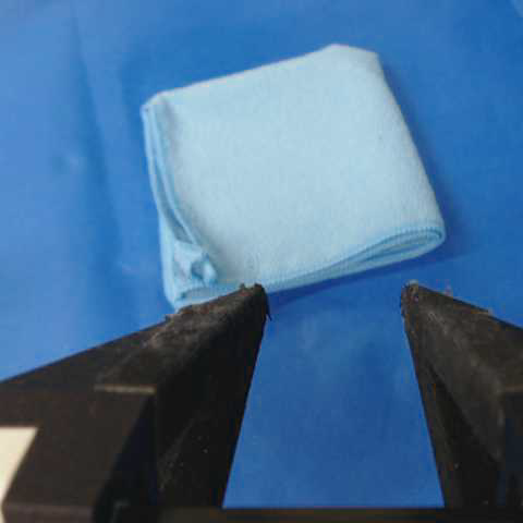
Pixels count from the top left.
the towel measured width: 14.2 cm.
depth of the towel: 38.5 cm.
